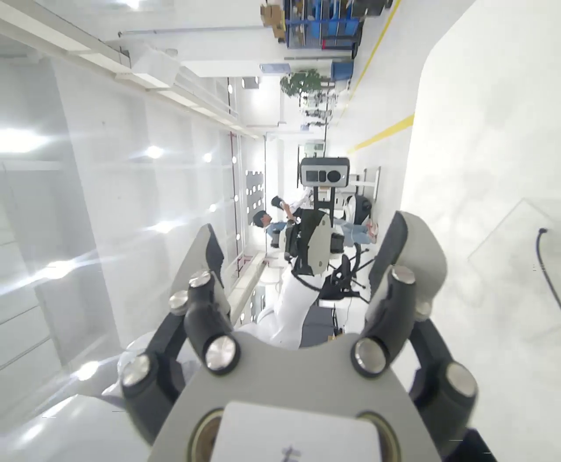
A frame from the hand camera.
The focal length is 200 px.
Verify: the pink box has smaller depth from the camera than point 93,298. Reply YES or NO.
I'd need a view that shows the pink box, and this one doesn't.
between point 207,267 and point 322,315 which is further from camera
Point 322,315 is further.
